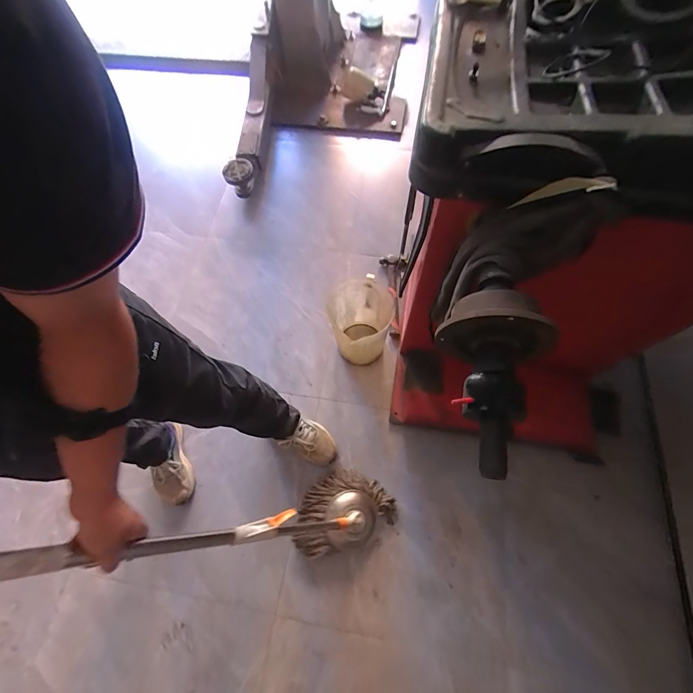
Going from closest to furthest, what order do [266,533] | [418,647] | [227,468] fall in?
[266,533] → [418,647] → [227,468]

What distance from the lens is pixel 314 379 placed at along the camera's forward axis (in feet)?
3.861

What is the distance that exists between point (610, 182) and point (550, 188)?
0.071 meters

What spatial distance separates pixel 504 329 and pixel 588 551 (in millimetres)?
890

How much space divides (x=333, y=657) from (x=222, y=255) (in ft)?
4.293

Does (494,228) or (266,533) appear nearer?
(494,228)

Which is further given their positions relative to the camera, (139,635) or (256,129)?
(256,129)

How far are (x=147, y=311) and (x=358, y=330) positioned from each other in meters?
0.754

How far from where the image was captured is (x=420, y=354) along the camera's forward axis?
1.078 meters

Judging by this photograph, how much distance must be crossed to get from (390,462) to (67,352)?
0.869 meters

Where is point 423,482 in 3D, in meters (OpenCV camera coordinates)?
(0.220, 0.389, 1.026)

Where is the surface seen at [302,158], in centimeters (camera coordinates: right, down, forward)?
(-18.8, -79.8, 152.4)

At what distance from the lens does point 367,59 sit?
1.777 meters

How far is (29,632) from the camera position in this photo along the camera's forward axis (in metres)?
0.896

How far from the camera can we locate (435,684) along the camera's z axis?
837mm

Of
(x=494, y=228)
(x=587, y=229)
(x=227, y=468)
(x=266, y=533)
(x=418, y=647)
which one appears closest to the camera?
(x=587, y=229)

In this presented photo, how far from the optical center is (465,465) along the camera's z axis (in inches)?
40.38

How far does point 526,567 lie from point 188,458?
99.6 cm

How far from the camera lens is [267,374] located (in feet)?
3.850

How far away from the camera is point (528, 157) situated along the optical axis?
50.6 centimetres

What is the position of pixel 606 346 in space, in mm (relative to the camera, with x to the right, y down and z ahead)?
(672, -1, 927)

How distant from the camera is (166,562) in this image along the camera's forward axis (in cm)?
96.1
